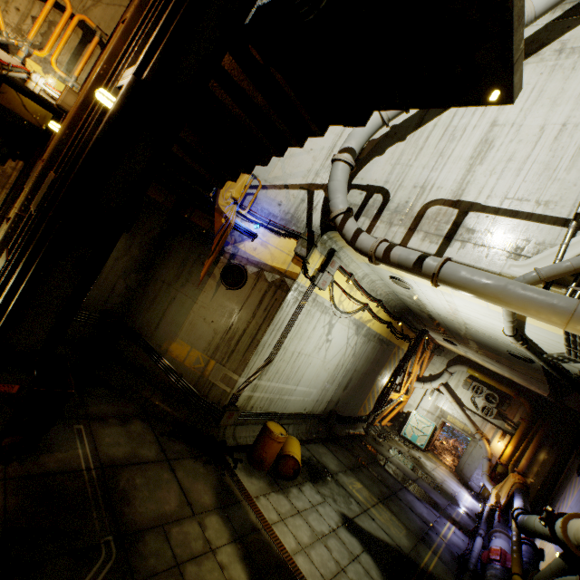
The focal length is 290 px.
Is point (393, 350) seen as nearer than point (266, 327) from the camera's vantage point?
No

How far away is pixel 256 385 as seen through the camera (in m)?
9.23

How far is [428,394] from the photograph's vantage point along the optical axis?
68.9ft

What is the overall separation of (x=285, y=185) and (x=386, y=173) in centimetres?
290

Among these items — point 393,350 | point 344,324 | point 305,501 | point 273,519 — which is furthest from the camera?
point 393,350

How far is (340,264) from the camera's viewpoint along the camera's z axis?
9398 millimetres

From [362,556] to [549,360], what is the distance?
24.7 ft

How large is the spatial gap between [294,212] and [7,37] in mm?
6367

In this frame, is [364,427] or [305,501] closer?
[305,501]

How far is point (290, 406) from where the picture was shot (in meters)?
11.0

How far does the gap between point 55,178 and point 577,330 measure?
7098 millimetres

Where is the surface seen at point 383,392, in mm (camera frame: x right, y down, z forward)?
(5579, 6118, 17250)

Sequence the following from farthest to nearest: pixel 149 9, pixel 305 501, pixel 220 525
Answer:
pixel 305 501
pixel 220 525
pixel 149 9

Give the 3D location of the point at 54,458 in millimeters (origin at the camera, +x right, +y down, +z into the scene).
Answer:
(-4492, 3211, 5539)

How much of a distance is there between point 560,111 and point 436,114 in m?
2.55

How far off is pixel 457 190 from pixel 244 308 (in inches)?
245

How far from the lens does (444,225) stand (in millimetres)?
6445

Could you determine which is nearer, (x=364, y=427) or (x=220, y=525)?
(x=220, y=525)

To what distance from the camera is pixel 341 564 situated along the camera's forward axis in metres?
6.86

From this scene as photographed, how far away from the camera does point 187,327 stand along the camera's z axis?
8828mm

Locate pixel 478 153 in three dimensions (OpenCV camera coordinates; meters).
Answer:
(4.25, -3.08, 6.55)

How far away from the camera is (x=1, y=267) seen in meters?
3.10

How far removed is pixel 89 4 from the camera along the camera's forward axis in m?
6.20
